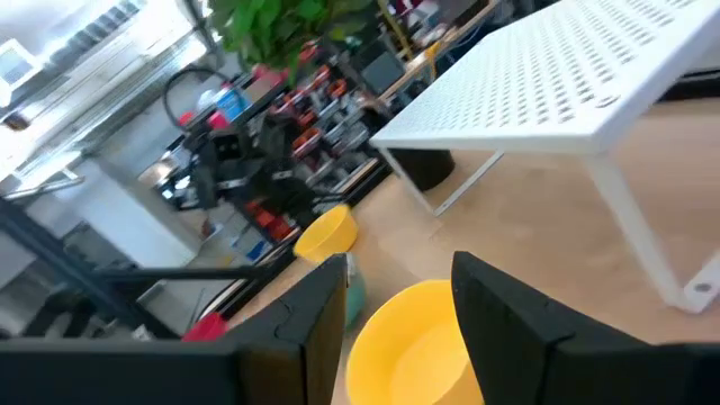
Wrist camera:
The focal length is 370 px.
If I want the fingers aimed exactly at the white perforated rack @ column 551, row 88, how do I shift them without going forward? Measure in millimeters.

right by 107 mm and up by 45 mm

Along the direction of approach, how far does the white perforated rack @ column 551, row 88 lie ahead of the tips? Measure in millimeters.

roughly 141 mm

